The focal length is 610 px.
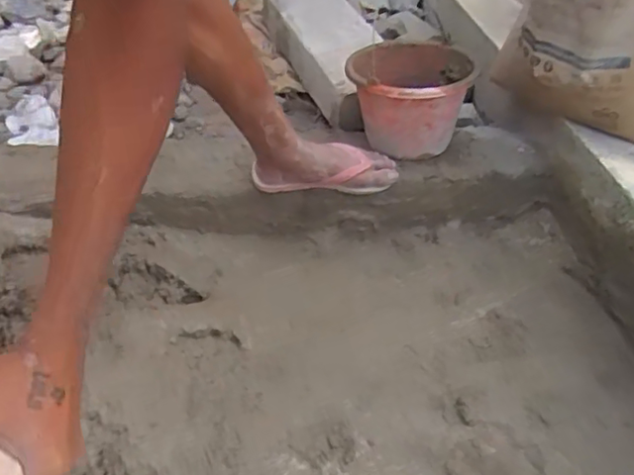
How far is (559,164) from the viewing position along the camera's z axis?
40.87 inches

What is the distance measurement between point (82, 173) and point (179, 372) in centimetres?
46.6

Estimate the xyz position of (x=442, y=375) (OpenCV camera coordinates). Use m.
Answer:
(0.182, 0.201, 0.883)

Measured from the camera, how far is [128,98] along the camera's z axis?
37.4 cm

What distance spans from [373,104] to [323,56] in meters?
0.332

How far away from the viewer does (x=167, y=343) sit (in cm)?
80.9

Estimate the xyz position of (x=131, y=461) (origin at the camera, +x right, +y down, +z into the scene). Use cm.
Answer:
(-21.0, 25.4, 68.9)

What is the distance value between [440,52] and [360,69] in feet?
0.674

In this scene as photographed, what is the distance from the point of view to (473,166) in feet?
3.531

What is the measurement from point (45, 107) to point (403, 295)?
0.883 metres

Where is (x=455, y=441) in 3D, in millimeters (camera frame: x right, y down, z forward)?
(180, 267, 794)

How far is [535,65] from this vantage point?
3.206 feet

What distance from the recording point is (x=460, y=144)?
112.3cm

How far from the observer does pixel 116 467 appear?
685mm

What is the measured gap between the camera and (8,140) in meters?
1.245

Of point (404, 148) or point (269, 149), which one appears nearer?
point (269, 149)

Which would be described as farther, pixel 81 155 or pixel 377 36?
pixel 377 36

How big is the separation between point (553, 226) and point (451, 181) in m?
0.194

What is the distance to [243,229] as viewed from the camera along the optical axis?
3.439ft

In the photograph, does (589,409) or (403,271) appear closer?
(589,409)

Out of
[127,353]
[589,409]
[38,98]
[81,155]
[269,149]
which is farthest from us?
[38,98]

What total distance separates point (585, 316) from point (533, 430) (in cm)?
23.0

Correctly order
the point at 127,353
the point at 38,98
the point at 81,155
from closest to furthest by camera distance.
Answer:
the point at 81,155 → the point at 127,353 → the point at 38,98
